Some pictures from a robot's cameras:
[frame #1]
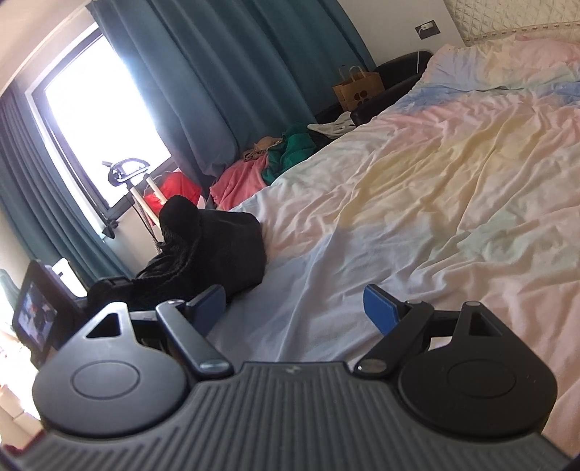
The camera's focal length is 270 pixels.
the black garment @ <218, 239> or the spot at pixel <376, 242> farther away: the black garment @ <218, 239>
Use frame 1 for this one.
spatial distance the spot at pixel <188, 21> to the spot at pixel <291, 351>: 1.93 m
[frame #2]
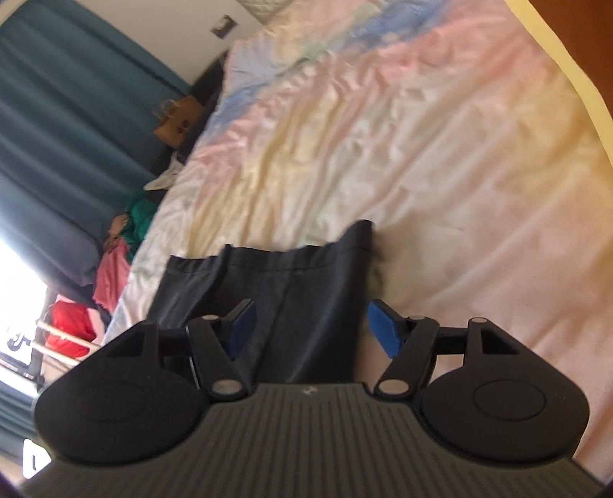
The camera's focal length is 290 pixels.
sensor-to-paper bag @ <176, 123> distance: 1.41 m
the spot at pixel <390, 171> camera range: 0.26 m
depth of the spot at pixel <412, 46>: 0.32 m
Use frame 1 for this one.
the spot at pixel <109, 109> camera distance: 1.46 m
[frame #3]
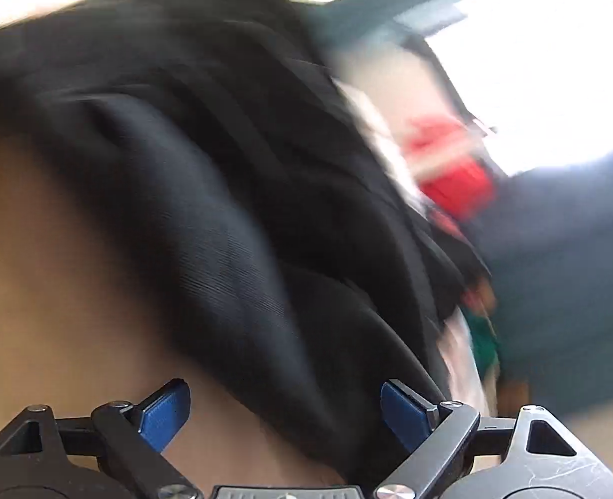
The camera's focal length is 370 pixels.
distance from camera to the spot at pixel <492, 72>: 1.53 m
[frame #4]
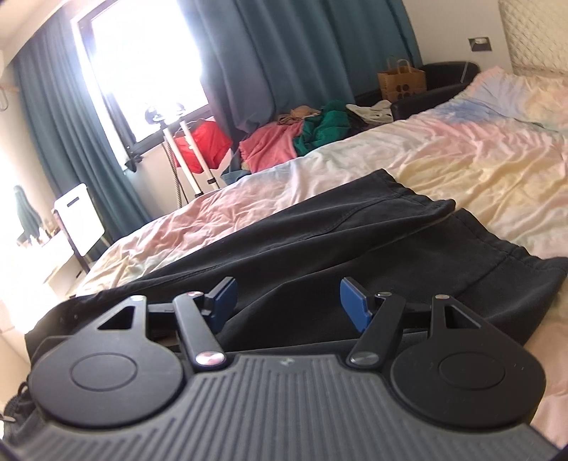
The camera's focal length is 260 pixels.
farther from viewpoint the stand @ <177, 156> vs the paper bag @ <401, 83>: the paper bag
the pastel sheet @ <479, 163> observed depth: 0.46 m
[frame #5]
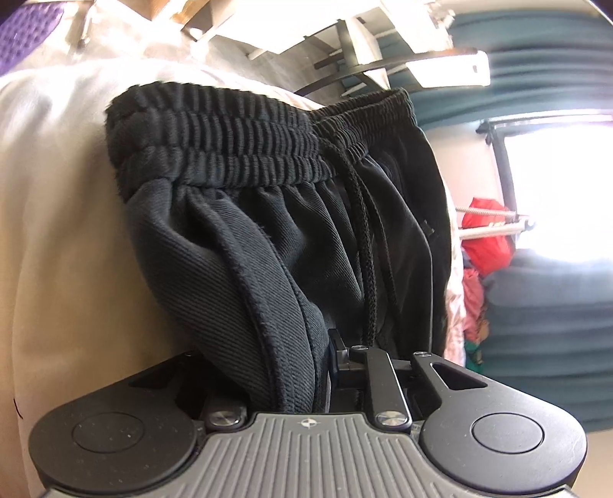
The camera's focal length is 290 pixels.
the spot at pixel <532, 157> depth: 1.34 m
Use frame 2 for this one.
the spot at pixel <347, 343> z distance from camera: 0.18 m
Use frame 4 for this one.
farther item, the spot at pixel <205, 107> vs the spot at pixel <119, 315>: the spot at pixel <205, 107>
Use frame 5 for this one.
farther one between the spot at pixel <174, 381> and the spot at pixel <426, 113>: the spot at pixel <426, 113>
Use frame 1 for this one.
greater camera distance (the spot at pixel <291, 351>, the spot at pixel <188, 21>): the spot at pixel <188, 21>
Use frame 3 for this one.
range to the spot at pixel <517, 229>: 1.54 m
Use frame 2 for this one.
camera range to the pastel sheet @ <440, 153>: 0.22 m
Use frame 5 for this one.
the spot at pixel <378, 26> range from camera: 1.26 m
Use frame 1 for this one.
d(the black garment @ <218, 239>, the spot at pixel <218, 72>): 1.46 m
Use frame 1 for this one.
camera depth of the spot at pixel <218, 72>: 1.48 m
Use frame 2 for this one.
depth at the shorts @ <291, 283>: 0.27 m
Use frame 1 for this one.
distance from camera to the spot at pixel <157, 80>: 1.37 m
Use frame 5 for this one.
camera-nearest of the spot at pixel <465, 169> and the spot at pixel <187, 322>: the spot at pixel <187, 322>
